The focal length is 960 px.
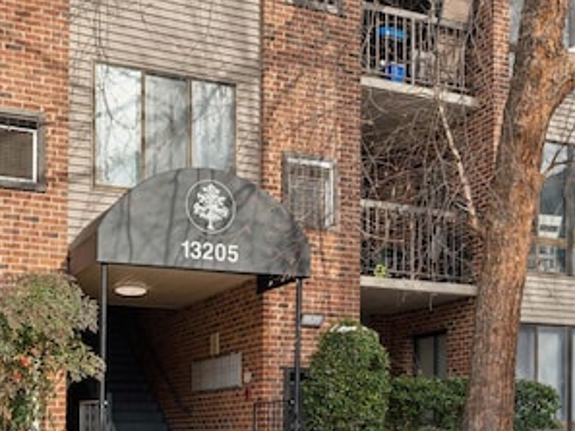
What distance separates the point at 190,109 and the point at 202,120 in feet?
0.72

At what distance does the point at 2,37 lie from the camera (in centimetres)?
1177

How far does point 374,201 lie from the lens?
14.1m

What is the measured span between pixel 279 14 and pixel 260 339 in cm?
462

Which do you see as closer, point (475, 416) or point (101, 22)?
point (475, 416)

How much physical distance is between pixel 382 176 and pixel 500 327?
642 centimetres

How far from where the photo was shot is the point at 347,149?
1373 centimetres

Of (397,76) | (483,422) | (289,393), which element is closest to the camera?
(483,422)

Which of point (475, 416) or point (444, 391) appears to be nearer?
point (475, 416)

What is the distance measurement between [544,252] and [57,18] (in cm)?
886

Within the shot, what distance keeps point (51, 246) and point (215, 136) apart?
2.76m

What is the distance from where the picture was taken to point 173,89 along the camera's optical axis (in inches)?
510

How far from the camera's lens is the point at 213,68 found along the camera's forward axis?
13.1m

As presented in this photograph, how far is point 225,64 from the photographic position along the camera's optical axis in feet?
43.4

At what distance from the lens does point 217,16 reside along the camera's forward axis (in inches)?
523

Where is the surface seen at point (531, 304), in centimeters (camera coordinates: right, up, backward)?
(404, -147, -1586)

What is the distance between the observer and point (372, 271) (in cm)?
1439

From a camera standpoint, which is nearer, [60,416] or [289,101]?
[60,416]

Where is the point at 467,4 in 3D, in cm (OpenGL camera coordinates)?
(299, 350, -1602)

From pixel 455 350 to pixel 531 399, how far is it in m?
1.48

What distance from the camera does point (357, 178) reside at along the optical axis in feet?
45.2

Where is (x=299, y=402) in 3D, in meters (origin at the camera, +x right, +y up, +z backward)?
(0.13, -2.18, -11.10)

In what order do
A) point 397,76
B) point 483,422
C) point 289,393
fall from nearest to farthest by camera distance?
point 483,422, point 289,393, point 397,76
